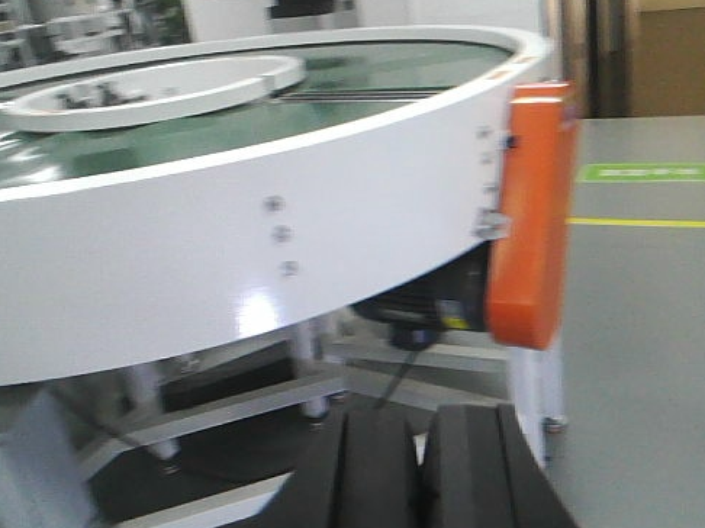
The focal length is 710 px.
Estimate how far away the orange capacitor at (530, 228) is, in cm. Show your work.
True span ≈ 42.0 cm
Opposite edges: (520, 345), (544, 83)
Span in pixels = √((544 - 520)² + (345 - 83)²) = 263 px
Depth = focal length · true span / span in pixels = 710 · 42.0 / 263 = 113.4 cm
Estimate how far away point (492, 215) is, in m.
1.12
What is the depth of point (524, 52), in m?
1.36
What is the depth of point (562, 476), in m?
1.47
